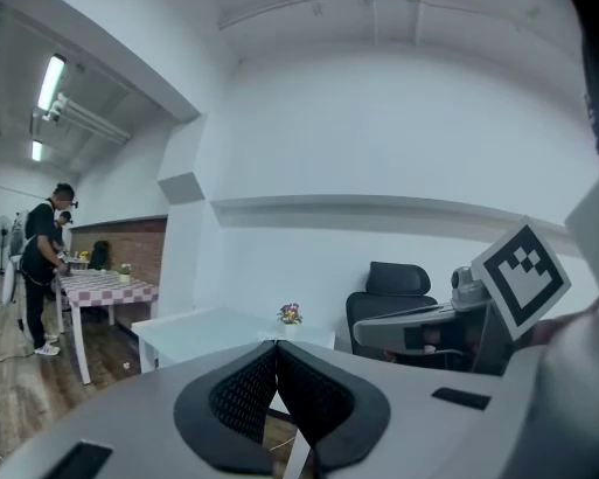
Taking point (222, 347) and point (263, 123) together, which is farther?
point (263, 123)

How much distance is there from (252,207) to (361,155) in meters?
0.774

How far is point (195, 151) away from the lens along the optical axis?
39.81 inches

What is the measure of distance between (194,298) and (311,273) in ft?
2.544

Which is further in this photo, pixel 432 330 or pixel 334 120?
pixel 334 120

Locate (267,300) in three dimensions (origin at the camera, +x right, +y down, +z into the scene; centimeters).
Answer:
(-19.6, 39.2, 106.7)

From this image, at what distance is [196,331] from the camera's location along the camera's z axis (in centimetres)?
62.9

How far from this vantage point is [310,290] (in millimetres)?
1026

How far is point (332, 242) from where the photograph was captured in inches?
41.42

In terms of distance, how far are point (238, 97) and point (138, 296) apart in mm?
1939

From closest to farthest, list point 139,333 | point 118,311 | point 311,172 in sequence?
1. point 139,333
2. point 311,172
3. point 118,311

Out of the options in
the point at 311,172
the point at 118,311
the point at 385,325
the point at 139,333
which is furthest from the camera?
the point at 118,311

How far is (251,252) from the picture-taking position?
1157mm

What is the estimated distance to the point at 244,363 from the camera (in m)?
0.068

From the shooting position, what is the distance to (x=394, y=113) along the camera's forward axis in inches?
36.68

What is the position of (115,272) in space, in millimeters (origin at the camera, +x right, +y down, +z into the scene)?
(-2119, 357, 1371)

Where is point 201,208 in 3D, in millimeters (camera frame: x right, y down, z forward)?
(-672, -224, 1099)

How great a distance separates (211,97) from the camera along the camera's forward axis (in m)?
1.146

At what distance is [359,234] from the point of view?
3.370ft

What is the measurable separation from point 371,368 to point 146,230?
2262 millimetres

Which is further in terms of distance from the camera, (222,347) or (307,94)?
(307,94)

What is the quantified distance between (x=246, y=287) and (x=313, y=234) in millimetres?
565

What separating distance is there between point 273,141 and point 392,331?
4.005 ft
